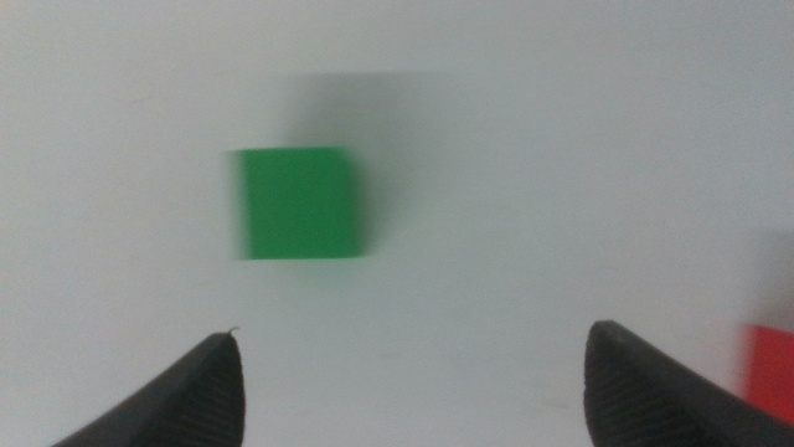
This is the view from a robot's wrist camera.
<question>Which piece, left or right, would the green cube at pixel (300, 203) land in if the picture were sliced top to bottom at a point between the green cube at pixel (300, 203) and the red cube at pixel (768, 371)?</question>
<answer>left</answer>
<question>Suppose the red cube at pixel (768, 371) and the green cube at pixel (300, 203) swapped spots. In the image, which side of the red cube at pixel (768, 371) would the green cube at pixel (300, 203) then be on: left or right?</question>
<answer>right</answer>
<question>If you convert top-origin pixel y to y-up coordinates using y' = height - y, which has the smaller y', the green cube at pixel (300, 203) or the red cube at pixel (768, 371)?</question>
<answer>the red cube</answer>
